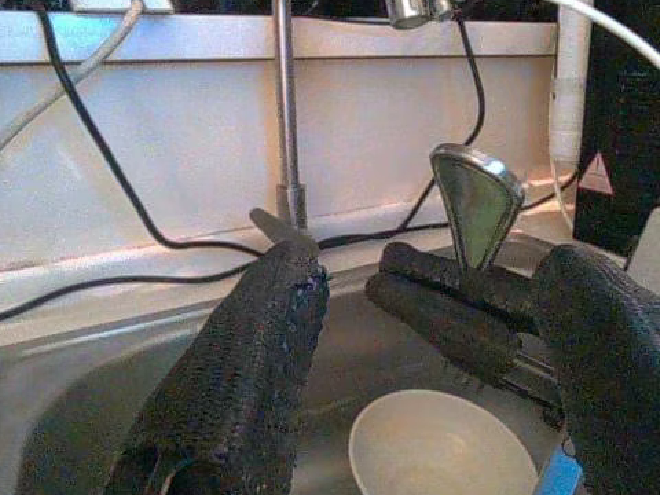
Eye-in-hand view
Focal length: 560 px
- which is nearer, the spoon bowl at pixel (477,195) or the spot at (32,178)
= spoon bowl at pixel (477,195)
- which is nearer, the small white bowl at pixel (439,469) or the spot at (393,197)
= small white bowl at pixel (439,469)
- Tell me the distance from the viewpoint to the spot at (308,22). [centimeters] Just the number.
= 49.9
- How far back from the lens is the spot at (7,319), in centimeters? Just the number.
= 47.0
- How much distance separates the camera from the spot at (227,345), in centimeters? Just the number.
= 7.3
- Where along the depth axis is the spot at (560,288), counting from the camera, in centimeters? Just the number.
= 9.2
